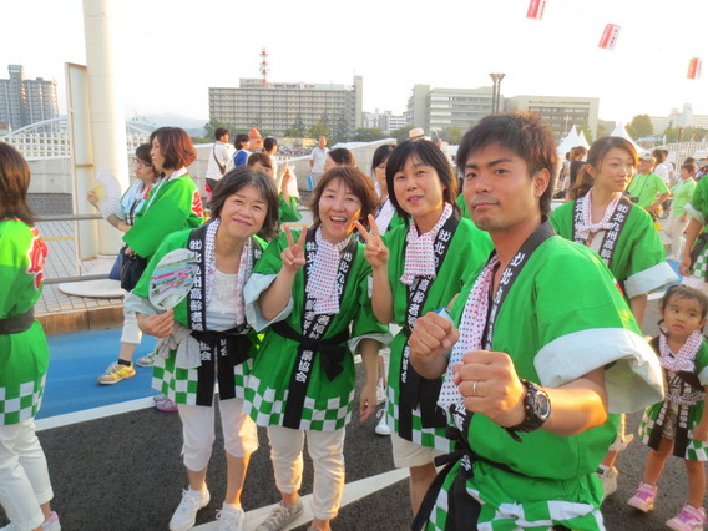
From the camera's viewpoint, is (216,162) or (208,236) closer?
(208,236)

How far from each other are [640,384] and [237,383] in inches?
78.8

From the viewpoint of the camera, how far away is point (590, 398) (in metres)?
1.16

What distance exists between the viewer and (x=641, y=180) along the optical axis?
978 cm

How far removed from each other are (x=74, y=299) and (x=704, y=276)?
253 inches

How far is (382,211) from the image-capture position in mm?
4090

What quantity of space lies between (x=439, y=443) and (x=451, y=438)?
0.82 metres

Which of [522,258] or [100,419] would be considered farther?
[100,419]

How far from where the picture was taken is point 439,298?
7.85ft

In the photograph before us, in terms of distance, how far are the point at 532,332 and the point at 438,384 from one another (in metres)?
1.01

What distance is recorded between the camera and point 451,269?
94.3 inches

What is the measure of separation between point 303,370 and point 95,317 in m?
4.31

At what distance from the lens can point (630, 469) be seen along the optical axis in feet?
11.3

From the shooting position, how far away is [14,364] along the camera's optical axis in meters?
2.52

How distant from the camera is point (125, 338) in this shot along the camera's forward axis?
14.7 ft

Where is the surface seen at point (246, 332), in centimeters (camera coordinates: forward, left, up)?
(286, 55, -34)

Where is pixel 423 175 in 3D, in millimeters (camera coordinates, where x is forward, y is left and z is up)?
(2405, -297, 388)

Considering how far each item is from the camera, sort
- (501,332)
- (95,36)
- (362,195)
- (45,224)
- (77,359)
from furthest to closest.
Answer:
(45,224)
(95,36)
(77,359)
(362,195)
(501,332)

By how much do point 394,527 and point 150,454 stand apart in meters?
1.64

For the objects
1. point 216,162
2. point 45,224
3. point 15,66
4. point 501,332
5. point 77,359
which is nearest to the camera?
point 501,332

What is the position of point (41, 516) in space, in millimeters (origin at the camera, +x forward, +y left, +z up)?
(2525, 1386, -1116)

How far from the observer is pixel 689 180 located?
10283 mm
